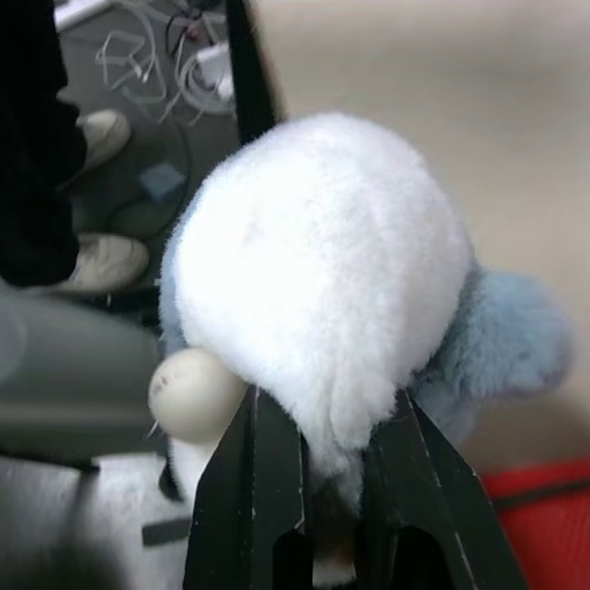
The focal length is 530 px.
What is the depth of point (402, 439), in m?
0.07
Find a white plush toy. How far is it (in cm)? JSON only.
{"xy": [321, 268], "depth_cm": 7.2}
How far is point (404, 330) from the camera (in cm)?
7.3
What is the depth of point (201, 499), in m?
0.07
